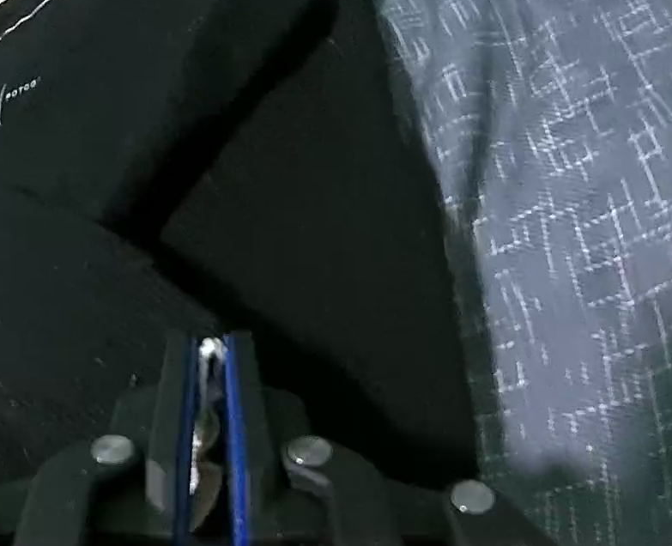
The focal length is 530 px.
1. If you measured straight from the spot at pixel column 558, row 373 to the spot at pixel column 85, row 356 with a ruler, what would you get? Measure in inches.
5.5 in.
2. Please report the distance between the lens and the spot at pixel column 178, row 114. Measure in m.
0.168 m.
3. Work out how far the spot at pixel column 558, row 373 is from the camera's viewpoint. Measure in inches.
4.7 in.
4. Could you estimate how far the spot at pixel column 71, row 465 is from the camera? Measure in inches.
2.8 in.
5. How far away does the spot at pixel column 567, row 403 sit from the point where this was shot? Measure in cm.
11.5 cm.
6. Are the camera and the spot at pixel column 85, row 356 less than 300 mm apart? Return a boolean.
True
